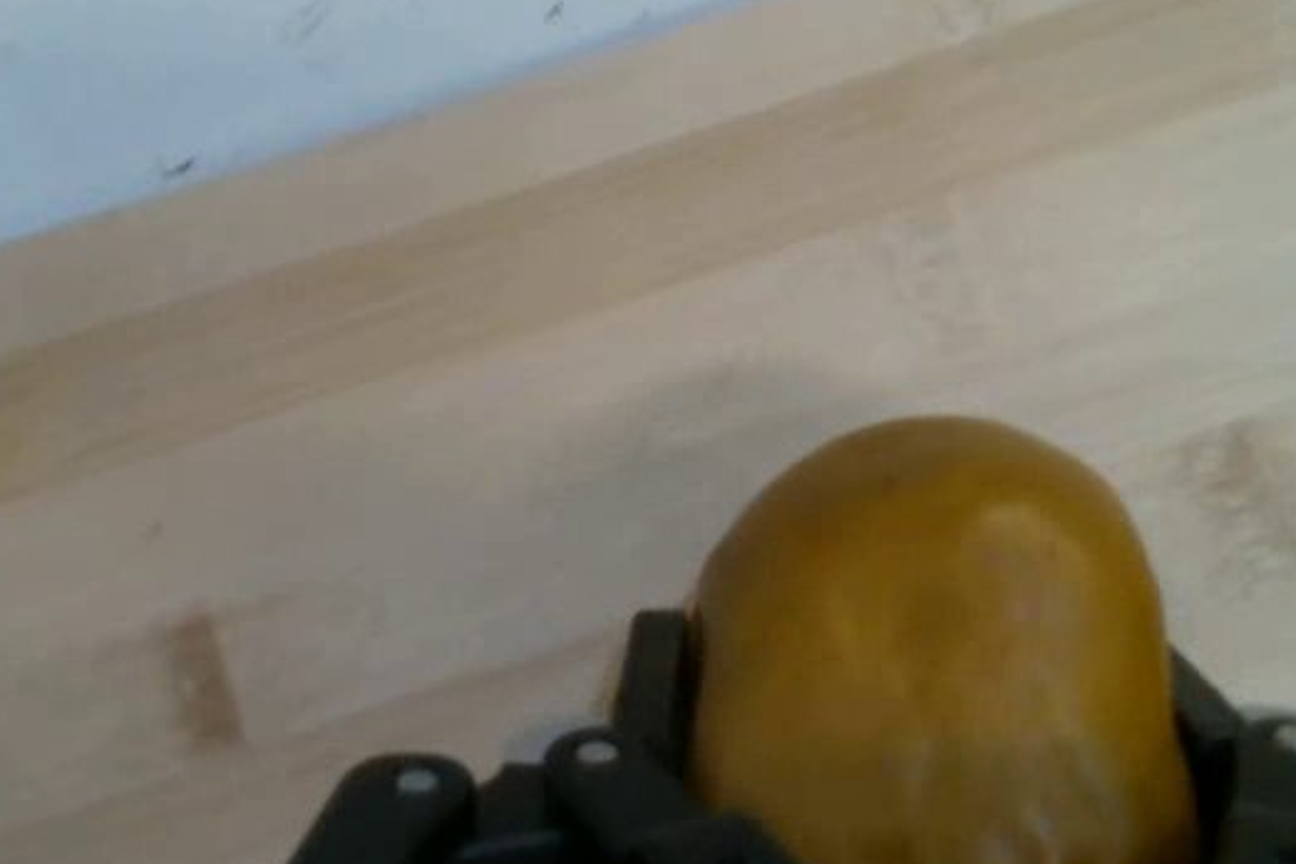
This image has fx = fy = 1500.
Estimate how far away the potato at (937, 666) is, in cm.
15.2
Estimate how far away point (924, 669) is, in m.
0.144
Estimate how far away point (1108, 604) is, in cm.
14.9
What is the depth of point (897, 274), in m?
0.235
